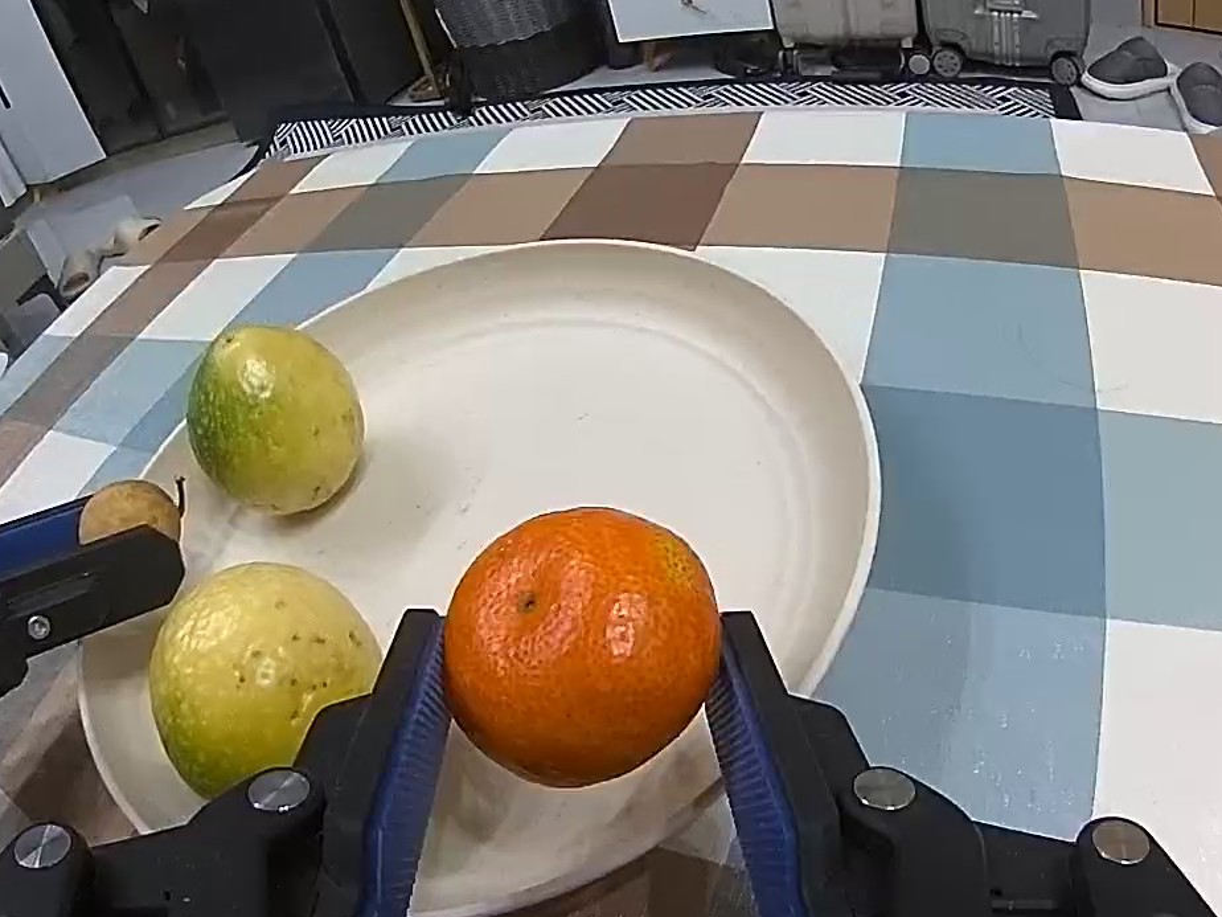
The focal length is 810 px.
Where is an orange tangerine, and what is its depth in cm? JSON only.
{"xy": [582, 647], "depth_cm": 10.5}
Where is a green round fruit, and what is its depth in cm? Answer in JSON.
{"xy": [274, 417], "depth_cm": 19.3}
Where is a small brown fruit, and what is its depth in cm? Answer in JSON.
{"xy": [127, 511], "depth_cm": 17.9}
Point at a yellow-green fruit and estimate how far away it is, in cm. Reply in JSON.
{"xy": [257, 672], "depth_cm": 13.1}
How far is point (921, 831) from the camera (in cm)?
6.9
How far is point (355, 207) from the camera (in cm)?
39.2
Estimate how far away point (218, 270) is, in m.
0.390
